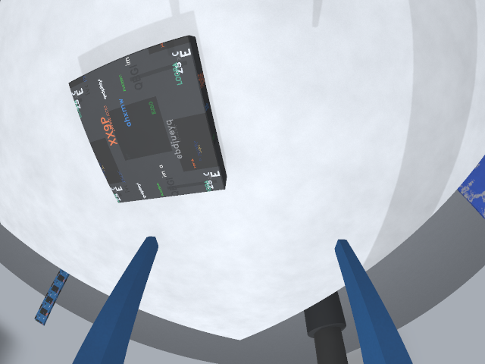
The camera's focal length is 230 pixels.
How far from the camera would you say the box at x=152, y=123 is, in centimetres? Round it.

16 centimetres

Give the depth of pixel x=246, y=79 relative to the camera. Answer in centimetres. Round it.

16 centimetres

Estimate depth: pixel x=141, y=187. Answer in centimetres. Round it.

19 centimetres

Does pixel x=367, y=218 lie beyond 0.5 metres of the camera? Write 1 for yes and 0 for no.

0

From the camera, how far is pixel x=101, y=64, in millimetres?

153 millimetres

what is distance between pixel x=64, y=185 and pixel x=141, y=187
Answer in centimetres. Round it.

13 centimetres

